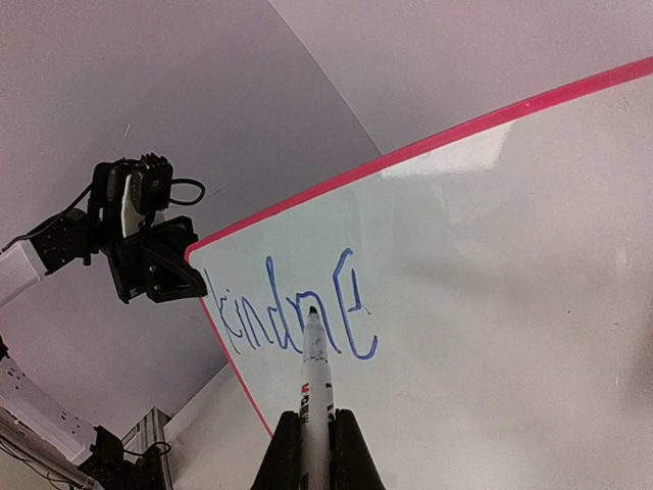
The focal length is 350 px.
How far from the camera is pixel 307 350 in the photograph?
11.7cm

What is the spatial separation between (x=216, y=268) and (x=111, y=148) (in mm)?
441

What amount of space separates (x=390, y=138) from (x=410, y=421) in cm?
61.9

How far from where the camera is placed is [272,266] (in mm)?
221

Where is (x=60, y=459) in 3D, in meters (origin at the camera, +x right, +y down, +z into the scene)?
(-0.606, 0.502, 0.564)

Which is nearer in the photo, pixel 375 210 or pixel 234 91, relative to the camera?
pixel 375 210

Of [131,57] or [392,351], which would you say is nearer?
[392,351]

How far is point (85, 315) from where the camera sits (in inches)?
21.84

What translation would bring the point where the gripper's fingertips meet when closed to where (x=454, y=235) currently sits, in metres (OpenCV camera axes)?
(0.056, -0.056, 0.050)

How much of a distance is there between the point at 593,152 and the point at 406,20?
0.447m

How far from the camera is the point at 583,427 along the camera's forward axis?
127 millimetres

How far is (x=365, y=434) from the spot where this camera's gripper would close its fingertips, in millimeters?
160

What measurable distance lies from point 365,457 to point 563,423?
0.139m

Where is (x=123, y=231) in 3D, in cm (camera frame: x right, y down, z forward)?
(-19.2, -1.5, 31.1)

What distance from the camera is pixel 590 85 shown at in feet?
0.293

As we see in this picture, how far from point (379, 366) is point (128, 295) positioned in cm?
25.9

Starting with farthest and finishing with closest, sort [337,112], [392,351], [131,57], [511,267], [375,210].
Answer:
[337,112] > [131,57] > [392,351] > [375,210] > [511,267]

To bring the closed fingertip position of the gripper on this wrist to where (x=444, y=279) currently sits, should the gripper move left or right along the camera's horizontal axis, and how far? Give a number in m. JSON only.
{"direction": "right", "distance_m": 0.055}

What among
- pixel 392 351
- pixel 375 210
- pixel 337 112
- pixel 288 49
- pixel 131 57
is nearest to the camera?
pixel 375 210

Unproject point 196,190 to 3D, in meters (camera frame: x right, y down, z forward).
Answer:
(-0.228, -0.104, 0.626)

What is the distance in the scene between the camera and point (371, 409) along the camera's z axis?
0.214 metres

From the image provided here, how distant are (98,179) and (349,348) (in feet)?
1.090

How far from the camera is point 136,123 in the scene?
21.66 inches

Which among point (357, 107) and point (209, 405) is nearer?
point (209, 405)

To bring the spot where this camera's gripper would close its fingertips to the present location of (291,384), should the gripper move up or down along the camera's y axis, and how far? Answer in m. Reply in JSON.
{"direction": "down", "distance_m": 0.056}

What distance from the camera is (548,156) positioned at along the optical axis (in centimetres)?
10.9

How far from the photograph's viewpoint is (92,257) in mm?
549
